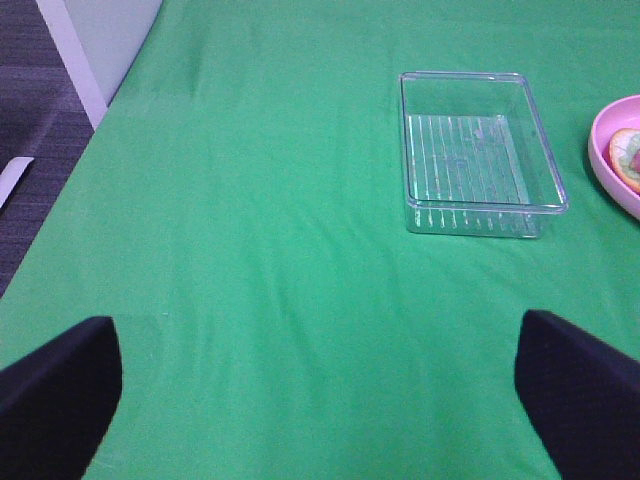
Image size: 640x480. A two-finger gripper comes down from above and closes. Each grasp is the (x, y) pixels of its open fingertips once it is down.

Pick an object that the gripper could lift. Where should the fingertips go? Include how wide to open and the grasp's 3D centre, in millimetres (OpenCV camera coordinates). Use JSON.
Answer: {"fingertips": [[390, 150], [412, 150]], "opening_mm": 22, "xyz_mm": [87, -70, 515]}

